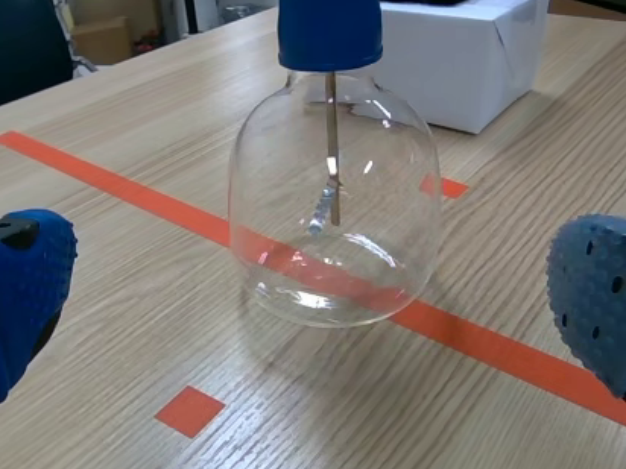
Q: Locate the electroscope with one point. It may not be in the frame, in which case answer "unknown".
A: x=333, y=166
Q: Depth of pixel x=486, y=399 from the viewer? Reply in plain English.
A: I'd say 23.3 cm.
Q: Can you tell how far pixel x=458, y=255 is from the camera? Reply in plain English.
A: Estimated at 31.1 cm.
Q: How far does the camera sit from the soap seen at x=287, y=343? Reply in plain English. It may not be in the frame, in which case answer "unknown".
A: unknown
